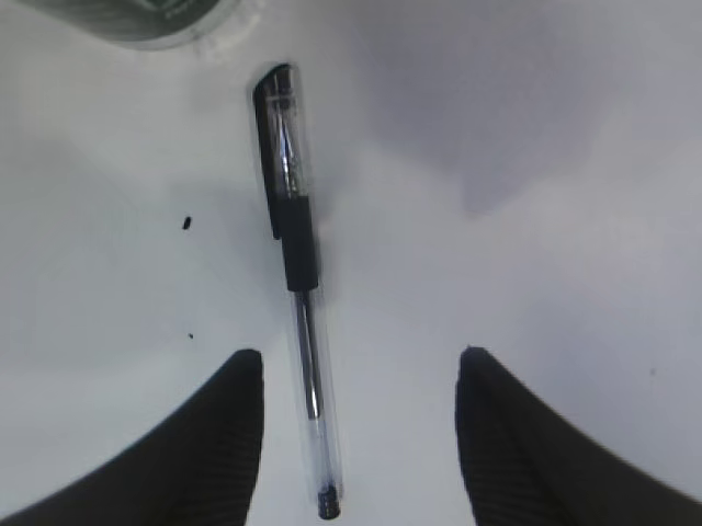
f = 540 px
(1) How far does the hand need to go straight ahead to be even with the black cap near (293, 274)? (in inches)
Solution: Approximately 2.1 inches.
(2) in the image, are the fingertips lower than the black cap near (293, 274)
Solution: Yes.
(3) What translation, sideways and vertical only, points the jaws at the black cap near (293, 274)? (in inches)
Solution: Roughly 0.8 inches left and 0.1 inches up.
